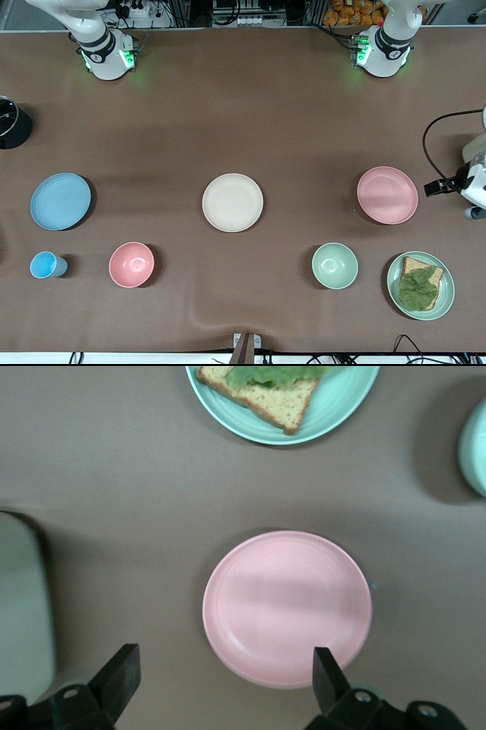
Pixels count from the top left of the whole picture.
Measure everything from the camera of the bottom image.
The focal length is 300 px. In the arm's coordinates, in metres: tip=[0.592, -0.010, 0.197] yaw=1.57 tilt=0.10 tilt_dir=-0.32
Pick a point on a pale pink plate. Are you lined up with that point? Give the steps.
Pale pink plate: pixel (286, 608)
Where the gripper would land: (241, 572)
Error right in the picture: about 0.055 m
Error up in the picture: about -0.048 m
Picture right, in the arm's axes = (cos(yaw), sin(yaw)) = (cos(1.57), sin(1.57)) = (0.001, 1.000)
Picture up, in the arm's axes = (-sin(yaw), cos(yaw)) = (-1.000, 0.001)
Move = error right * picture right + error up * picture up = 0.055 * (0.001, 1.000) + (-0.048) * (-1.000, 0.001) = (0.048, 0.055) m
New position = tip + move = (0.592, -0.010) + (0.048, 0.055) = (0.640, 0.045) m
Length of the move = sqrt(0.048^2 + 0.055^2) = 0.073 m
Lined up (within 0.02 m)? 0.073 >= 0.02, so no
